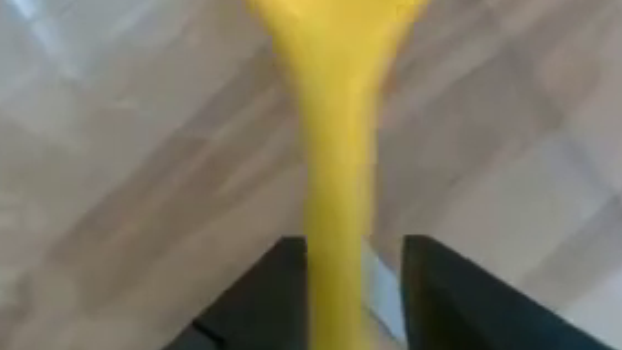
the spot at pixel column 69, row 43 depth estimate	15 cm
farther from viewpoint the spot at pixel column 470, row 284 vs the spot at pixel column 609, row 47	The spot at pixel column 609, row 47
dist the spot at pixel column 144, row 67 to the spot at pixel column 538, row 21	9 cm
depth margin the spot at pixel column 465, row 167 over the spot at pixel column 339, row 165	3 cm
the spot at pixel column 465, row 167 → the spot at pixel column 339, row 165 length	4 cm
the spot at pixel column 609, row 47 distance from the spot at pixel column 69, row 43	13 cm
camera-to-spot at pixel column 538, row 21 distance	17 cm
